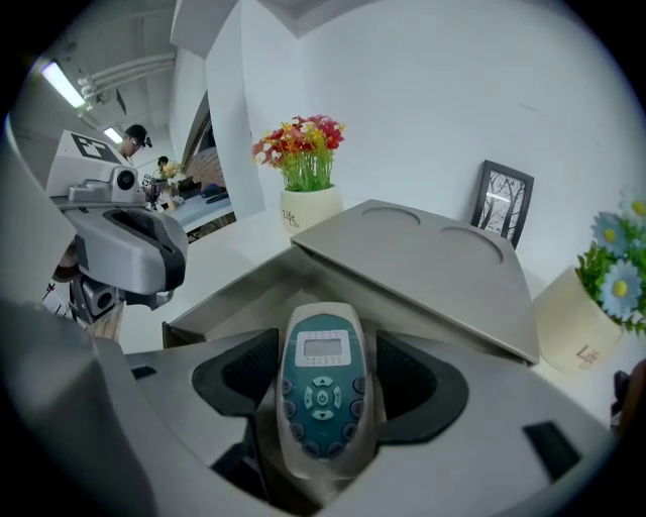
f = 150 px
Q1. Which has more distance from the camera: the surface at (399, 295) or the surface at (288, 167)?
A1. The surface at (288, 167)

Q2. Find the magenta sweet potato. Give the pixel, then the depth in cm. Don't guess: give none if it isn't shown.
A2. none

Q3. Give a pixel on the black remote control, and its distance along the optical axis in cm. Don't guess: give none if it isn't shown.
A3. none

